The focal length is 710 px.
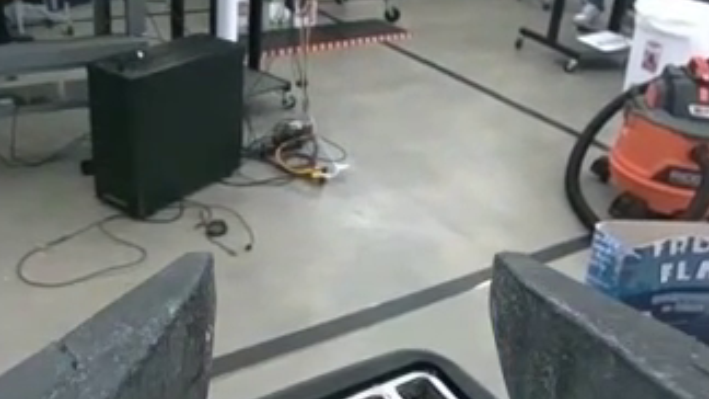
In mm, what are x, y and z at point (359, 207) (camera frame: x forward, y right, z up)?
(2925, 14, -27)

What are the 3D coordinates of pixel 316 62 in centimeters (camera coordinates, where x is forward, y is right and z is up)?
(445.9, -25.3, 87.1)

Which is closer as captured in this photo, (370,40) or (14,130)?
(14,130)

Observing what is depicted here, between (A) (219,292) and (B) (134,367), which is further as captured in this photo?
(A) (219,292)

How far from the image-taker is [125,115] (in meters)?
2.479

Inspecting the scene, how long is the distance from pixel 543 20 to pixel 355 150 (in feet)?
9.815

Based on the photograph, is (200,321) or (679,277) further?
(679,277)

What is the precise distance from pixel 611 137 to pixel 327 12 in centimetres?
264.9

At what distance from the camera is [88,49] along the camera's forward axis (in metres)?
2.687

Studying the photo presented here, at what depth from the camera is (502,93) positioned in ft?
14.044

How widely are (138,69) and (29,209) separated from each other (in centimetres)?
72.1

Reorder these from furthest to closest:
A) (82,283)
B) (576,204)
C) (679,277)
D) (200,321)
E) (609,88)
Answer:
(609,88)
(576,204)
(82,283)
(679,277)
(200,321)

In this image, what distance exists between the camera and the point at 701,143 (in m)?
2.790

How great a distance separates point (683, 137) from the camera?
281.9 centimetres

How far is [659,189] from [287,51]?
2.229m

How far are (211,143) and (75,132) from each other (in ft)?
2.560

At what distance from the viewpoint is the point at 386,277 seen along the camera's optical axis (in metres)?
2.516

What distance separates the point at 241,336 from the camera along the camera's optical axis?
2154 millimetres

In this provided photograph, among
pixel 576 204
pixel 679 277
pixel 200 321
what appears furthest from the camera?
pixel 576 204

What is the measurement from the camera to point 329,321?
226.3 cm

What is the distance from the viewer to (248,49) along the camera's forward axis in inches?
152.59

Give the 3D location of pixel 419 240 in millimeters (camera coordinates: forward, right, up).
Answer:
(2747, 236, -150)

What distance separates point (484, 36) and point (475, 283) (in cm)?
312.7
